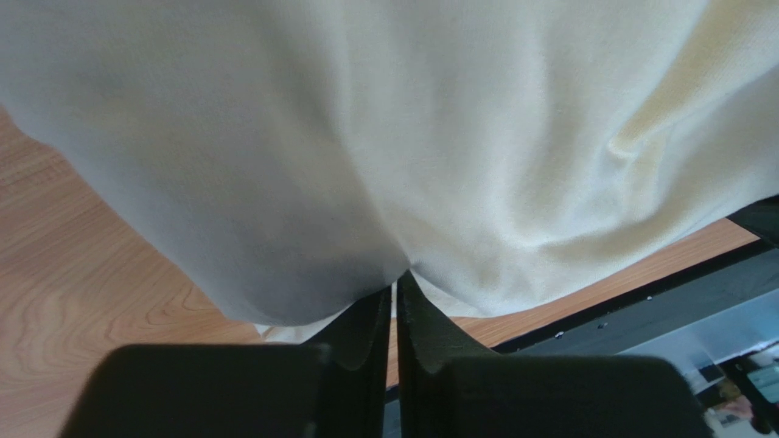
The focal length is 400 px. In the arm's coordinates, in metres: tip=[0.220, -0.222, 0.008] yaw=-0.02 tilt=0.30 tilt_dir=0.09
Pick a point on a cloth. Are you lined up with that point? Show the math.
Cloth: at (490, 143)
Going straight down, the gripper lands at: (389, 262)
Offset right in the image: about 0.032 m
Offset up in the image: about 0.051 m
Image right, in the arm's axes = (cos(yaw), sin(yaw)) = (cos(-0.02), sin(-0.02)) = (1.000, -0.020)
Image up, in the arm's axes = (-sin(yaw), cos(yaw)) = (0.020, 1.000)
Move = offset right * image right + offset up * image up = 0.032 * (1.000, -0.020) + 0.051 * (0.020, 1.000) = (0.033, 0.050) m
Goal = tip + move = (0.220, -0.222) + (0.033, 0.050) = (0.253, -0.172) m
Distance to move = sqrt(0.033^2 + 0.050^2) = 0.060 m
Lined up (within 0.02 m)? 0.060 >= 0.02, so no
